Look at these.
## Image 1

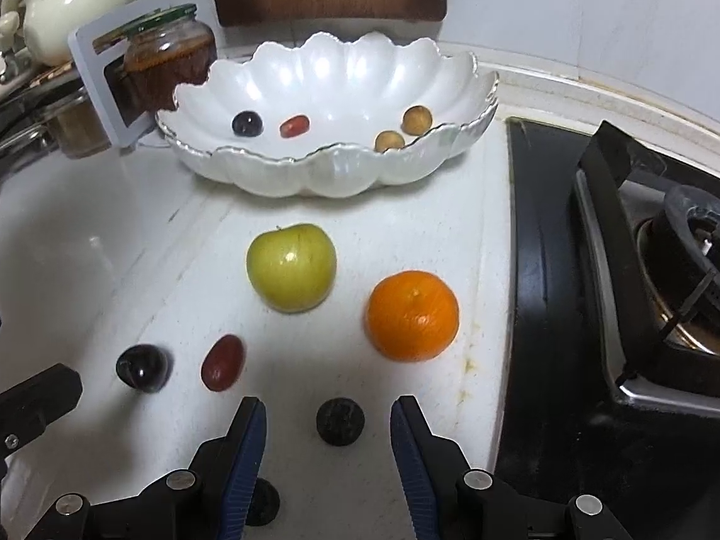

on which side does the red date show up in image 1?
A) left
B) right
A) left
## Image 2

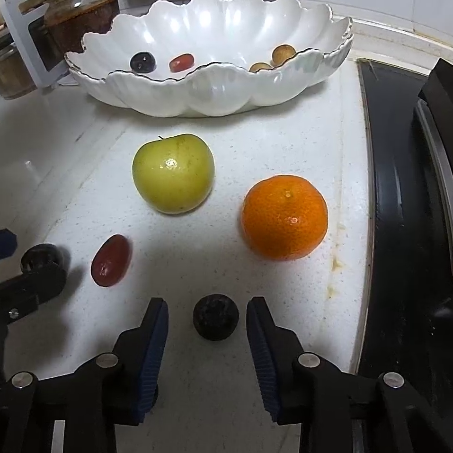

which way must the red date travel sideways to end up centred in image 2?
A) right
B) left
A) right
